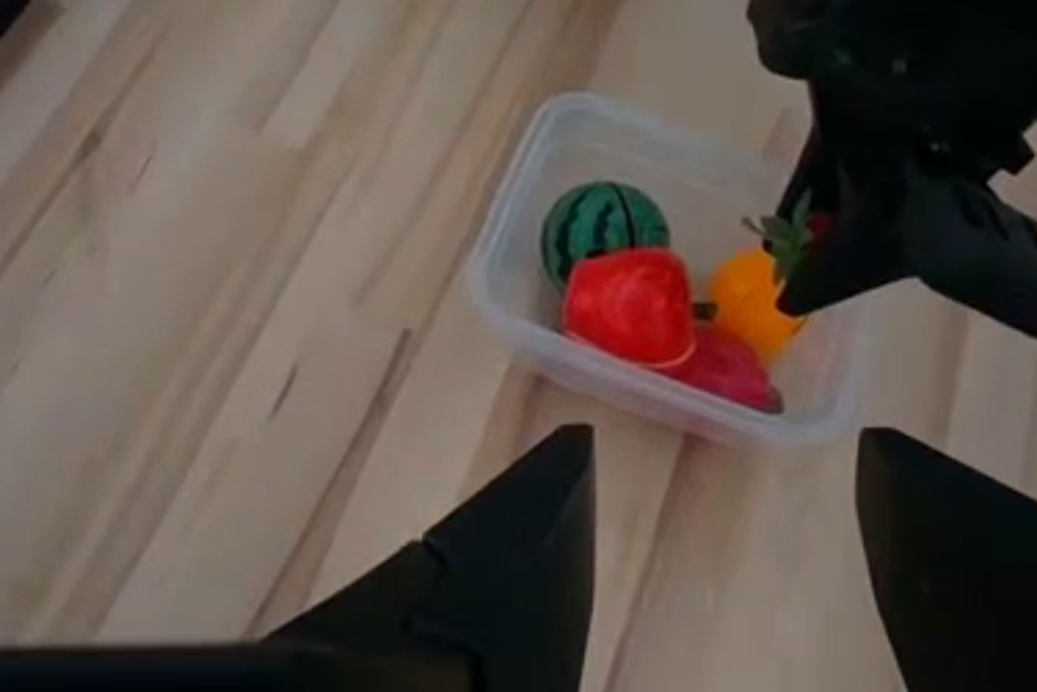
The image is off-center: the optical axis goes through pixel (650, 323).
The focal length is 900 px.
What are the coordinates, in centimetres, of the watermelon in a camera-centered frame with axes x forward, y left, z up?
[41.0, 2.1, 4.8]
